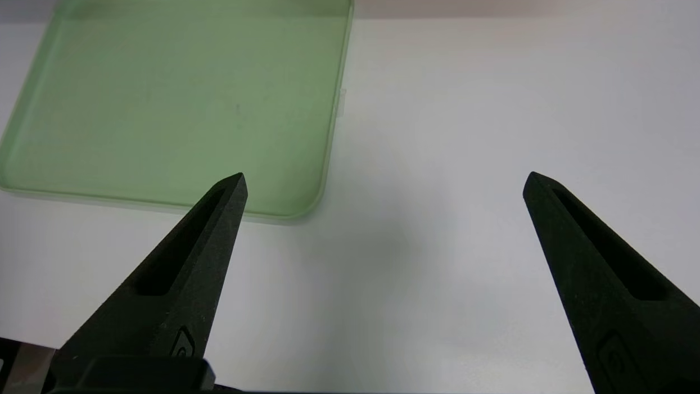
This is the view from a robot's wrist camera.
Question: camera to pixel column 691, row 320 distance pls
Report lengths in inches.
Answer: 2.6 inches

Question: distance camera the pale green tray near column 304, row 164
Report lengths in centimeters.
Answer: 34.5 centimeters

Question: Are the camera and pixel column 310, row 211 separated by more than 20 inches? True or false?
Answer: false

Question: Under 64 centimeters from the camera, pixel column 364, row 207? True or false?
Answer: true

